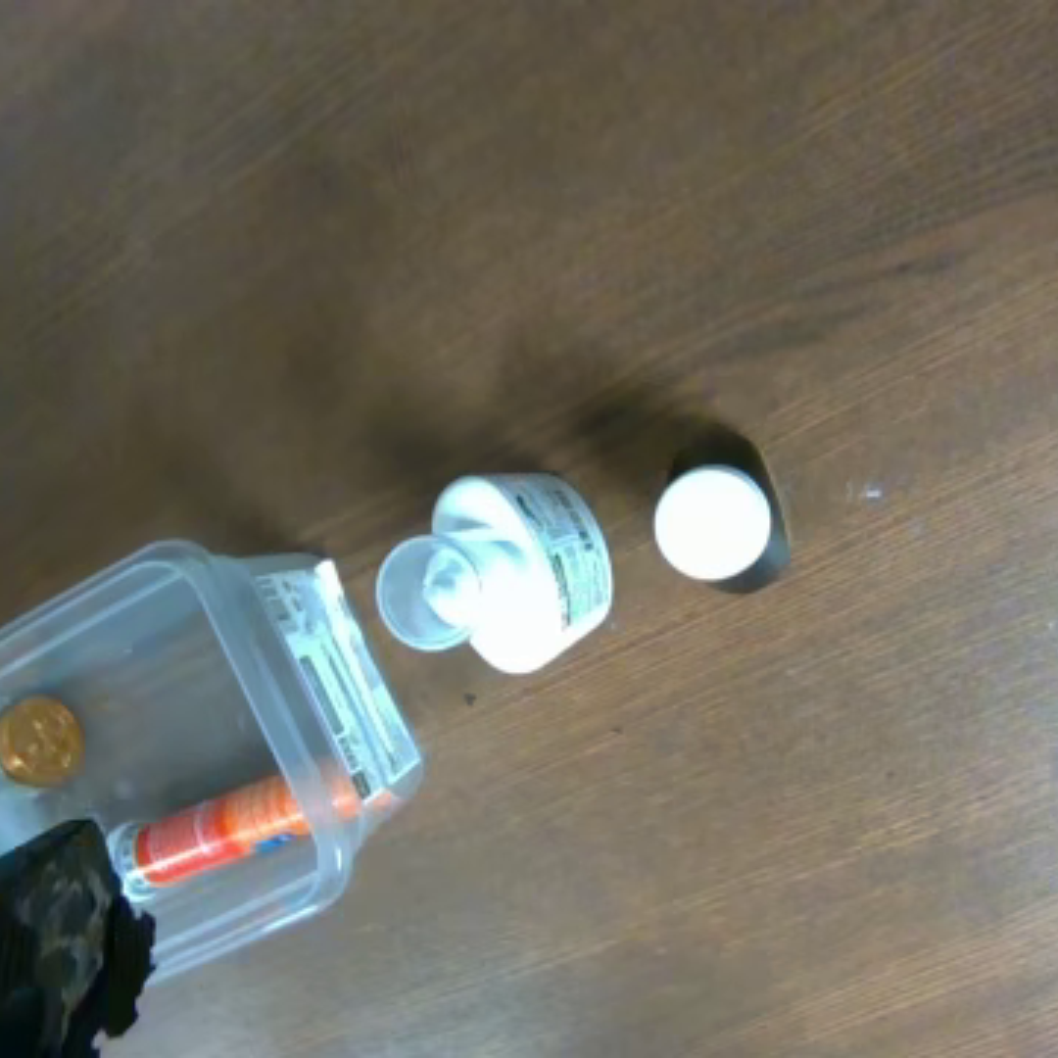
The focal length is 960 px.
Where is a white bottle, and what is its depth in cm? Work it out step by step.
Pixel: (498, 586)
Endpoints: (493, 477), (493, 662)
Apparent size = 662 - 477 = 185 px
Actual size ≈ 5.5 cm
Distance from the camera = focal length * actual size / apparent size = 960 * 5.5 / 185 = 28.5 cm
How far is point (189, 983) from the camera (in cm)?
44.1
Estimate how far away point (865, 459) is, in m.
0.347
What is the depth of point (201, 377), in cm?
41.6
